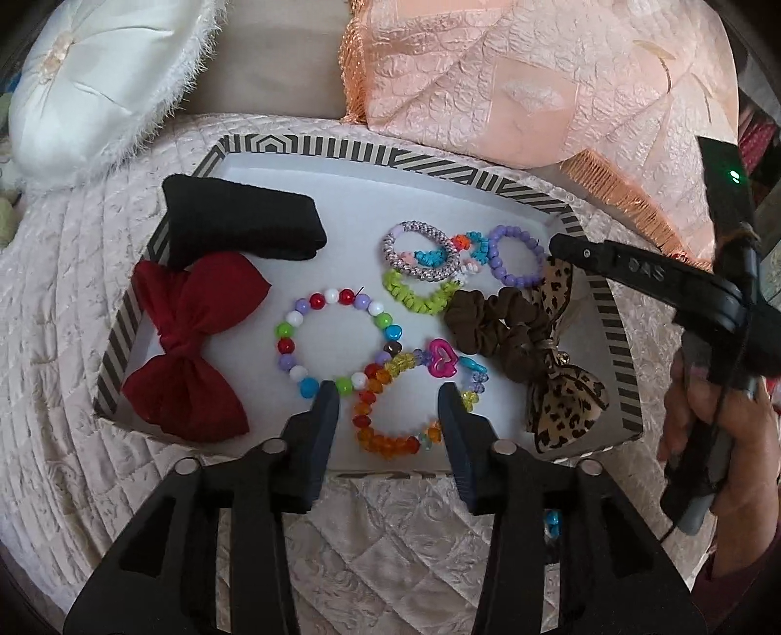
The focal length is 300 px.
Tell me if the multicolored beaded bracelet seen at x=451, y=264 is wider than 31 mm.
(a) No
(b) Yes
(b)
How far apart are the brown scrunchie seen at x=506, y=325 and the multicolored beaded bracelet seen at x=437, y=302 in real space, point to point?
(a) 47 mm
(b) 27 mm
(a)
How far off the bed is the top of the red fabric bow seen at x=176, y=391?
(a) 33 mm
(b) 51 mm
(a)
